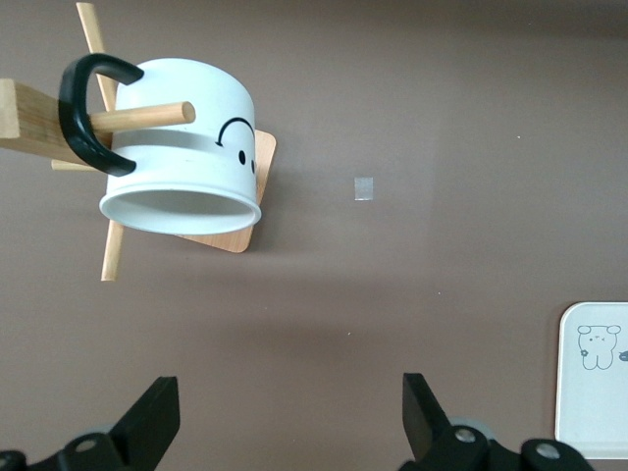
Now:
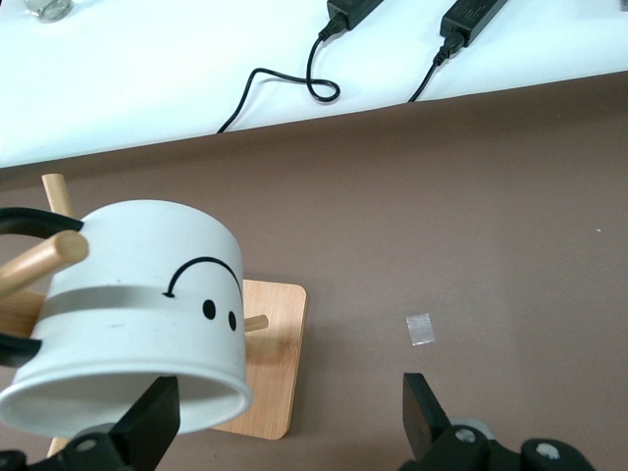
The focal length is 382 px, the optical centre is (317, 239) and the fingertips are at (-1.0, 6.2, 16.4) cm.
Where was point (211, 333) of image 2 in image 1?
[243, 174]
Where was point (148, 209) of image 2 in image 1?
[196, 70]
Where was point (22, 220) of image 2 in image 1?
[107, 65]
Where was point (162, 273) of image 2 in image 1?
[213, 126]
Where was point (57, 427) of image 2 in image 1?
[132, 221]
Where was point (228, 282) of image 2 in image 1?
[251, 138]
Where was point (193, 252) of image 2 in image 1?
[231, 112]
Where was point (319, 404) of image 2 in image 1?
[274, 232]
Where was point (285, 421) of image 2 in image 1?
[246, 240]
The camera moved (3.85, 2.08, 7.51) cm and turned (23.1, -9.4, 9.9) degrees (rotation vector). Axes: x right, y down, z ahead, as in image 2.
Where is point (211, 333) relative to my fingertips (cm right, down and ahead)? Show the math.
Match in image 1: (243, 174)
Lens distortion: small
Without the rotation = (243, 174) rotated by (-23.1, 9.4, -9.9) degrees = (310, 338)
Disparity in x = 310 - 211 = 99 px
Pixels from centre = 310 - 317 = -7 px
Depth = (focal length * move right - pixels from centre * move ahead) / disparity = (382 * 3.85 - (-7) * 7.51) / 99 = (1470.7 - (-52.57)) / 99 = 1523.27 / 99 = 15.4 cm
Right of the camera = (x - centre x) * depth / focal length = (211 - 317) * 15.4 / 382 = -4.3 cm
Down from the camera = (y - centre y) * depth / focal length = (333 - 239) * 15.4 / 382 = 3.8 cm
From the fingertips = (right, down, depth) - fingertips = (-4.3, 3.8, 15.4) - (-1.0, 6.2, 16.4) = (-3.3, -2.4, -1.0) cm
Is that point where the fingertips would close? no
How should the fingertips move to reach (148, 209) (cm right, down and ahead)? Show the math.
Match in image 1: (196, 70)
Lens distortion: small
Without the rotation = (196, 70) rotated by (-23.1, 9.4, -9.9) degrees = (258, 252)
Disparity in x = 258 - 148 = 110 px
Pixels from centre = 258 - 317 = -59 px
Depth = (focal length * move right - pixels from centre * move ahead) / disparity = (382 * 3.85 - (-59) * 7.51) / 110 = (1470.7 - (-443.09)) / 110 = 1913.79 / 110 = 17.4 cm
Right of the camera = (x - centre x) * depth / focal length = (148 - 317) * 17.4 / 382 = -7.7 cm
Down from the camera = (y - centre y) * depth / focal length = (209 - 239) * 17.4 / 382 = -1.4 cm
From the fingertips = (right, down, depth) - fingertips = (-7.7, -1.4, 17.4) - (-1.0, 6.2, 16.4) = (-6.7, -7.6, 1.0) cm
Is that point where the fingertips would close? no
